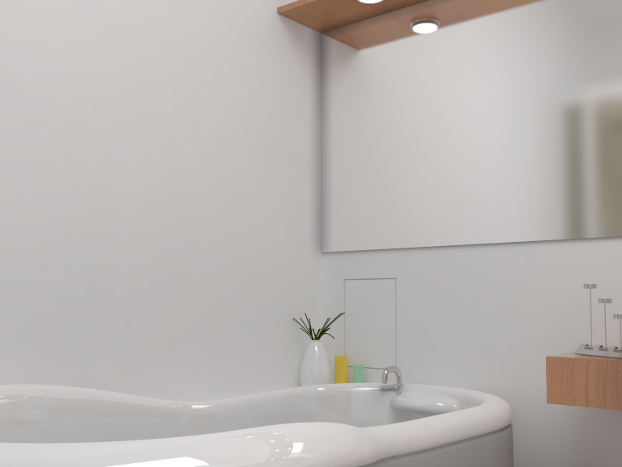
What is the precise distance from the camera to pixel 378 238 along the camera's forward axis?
2658 millimetres

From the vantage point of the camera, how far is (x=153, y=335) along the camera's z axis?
2.17 m

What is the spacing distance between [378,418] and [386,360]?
0.26 m

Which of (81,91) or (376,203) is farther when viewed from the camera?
(376,203)

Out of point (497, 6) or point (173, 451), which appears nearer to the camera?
point (173, 451)

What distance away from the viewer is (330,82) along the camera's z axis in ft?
9.37

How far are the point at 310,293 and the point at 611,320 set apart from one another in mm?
1097

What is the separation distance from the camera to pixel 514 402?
7.50ft

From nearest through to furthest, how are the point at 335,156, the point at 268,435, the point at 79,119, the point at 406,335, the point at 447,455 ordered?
the point at 268,435 < the point at 447,455 < the point at 79,119 < the point at 406,335 < the point at 335,156

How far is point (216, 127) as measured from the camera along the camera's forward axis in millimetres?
2426

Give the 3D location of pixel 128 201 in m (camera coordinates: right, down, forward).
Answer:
(-0.54, -0.10, 2.13)

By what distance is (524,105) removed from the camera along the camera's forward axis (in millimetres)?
2332

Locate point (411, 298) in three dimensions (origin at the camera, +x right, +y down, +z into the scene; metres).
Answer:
(0.36, 0.23, 2.56)

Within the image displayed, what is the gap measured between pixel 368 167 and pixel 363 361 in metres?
0.73

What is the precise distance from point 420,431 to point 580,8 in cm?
142

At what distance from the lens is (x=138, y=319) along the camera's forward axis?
2.13m

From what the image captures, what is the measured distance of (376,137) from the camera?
270 centimetres

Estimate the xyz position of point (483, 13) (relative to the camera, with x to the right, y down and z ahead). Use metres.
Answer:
(0.59, -0.74, 2.45)

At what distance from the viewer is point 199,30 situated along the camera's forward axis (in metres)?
2.39

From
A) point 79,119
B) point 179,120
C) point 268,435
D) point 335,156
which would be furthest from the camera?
point 335,156

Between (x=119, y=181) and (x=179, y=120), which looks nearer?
(x=119, y=181)

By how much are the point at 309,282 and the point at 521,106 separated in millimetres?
1007

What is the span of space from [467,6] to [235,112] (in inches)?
34.6
